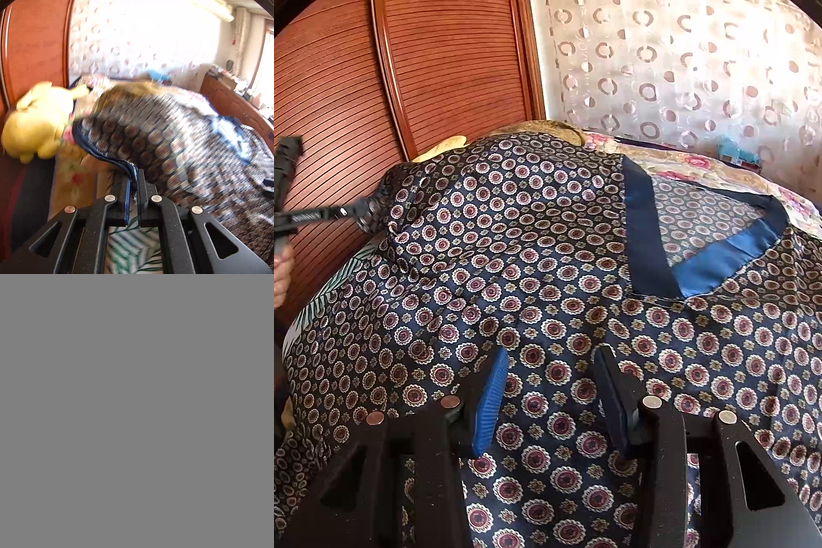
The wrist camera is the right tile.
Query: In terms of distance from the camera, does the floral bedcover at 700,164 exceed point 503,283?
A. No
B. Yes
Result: B
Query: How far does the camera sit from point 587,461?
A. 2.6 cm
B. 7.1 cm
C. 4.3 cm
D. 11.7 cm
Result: D
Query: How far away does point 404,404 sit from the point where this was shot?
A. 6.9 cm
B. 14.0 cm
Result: B
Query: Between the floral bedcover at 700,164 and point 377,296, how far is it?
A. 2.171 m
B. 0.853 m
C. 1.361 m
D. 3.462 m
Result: C
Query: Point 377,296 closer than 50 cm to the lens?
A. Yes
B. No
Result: A
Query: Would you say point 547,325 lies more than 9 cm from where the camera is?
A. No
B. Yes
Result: B
